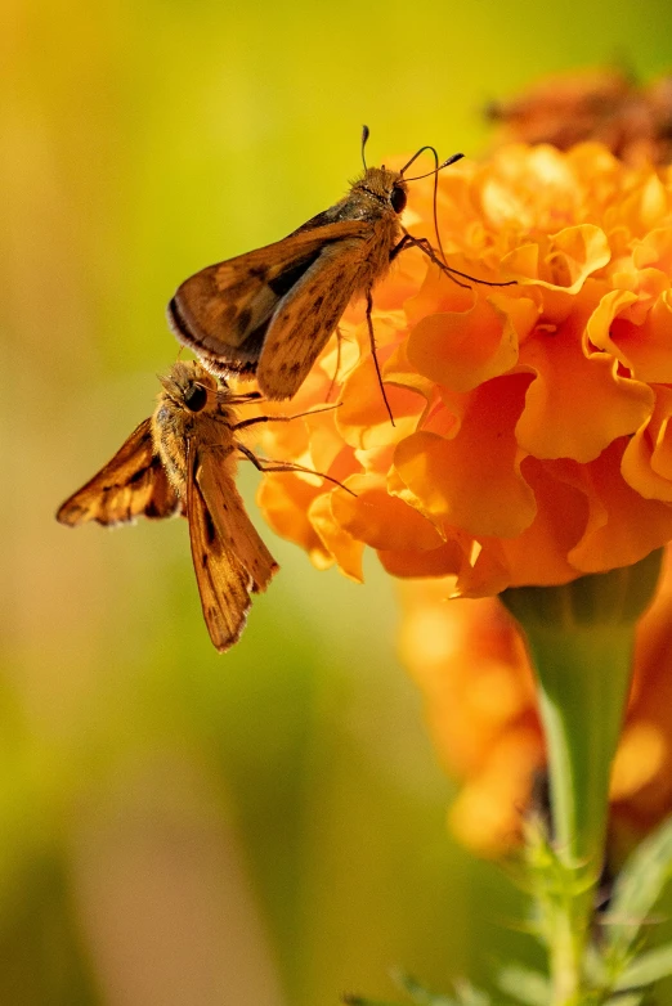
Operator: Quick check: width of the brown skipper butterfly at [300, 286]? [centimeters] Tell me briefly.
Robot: Edge to edge, the brown skipper butterfly at [300, 286] spans 1.3 centimetres.
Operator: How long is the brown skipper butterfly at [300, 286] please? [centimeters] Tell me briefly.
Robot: At its longest, the brown skipper butterfly at [300, 286] measures roughly 2.0 centimetres.
